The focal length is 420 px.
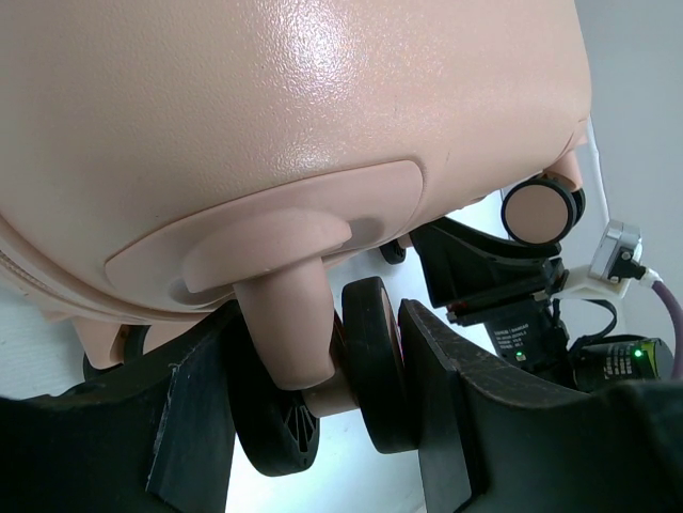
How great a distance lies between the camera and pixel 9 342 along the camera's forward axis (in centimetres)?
22.5

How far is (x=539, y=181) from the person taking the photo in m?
0.32

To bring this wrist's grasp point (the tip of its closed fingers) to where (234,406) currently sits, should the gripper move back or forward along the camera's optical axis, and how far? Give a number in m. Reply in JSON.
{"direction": "back", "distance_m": 0.033}

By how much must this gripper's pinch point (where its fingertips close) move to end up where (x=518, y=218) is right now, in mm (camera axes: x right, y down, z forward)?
(147, -52, 188)

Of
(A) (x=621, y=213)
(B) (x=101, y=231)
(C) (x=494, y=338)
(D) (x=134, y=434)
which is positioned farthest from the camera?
(A) (x=621, y=213)

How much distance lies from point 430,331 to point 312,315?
0.03m

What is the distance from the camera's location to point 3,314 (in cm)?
22.5

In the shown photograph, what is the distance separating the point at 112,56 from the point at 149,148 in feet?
0.05

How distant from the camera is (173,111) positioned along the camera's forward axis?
7.7 centimetres

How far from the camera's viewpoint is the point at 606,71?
0.70 metres

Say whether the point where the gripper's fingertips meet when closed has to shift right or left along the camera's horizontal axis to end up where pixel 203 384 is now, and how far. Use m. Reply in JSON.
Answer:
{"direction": "left", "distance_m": 0.026}

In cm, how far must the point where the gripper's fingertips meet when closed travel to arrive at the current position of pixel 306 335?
4.3

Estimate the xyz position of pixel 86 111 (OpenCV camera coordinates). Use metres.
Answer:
(-0.046, -0.027, 0.074)

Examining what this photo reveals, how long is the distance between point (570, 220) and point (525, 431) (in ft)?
1.02

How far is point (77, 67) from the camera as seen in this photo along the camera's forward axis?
0.07m

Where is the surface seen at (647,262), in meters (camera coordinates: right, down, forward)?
(0.498, 0.000, 0.680)

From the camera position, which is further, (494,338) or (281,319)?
(494,338)

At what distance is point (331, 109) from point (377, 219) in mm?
36

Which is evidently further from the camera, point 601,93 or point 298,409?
point 601,93

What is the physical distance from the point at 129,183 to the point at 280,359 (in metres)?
0.06

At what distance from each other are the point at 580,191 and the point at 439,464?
0.30 m

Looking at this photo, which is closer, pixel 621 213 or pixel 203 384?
pixel 203 384

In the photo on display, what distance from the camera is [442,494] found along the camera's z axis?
0.297ft

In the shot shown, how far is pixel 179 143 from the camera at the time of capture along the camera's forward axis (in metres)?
0.08

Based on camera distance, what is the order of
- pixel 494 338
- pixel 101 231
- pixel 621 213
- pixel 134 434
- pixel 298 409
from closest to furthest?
1. pixel 134 434
2. pixel 101 231
3. pixel 298 409
4. pixel 494 338
5. pixel 621 213

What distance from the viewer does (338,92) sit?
3.59 inches

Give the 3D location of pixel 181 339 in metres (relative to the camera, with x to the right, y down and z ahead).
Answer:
(-0.041, 0.019, 0.104)
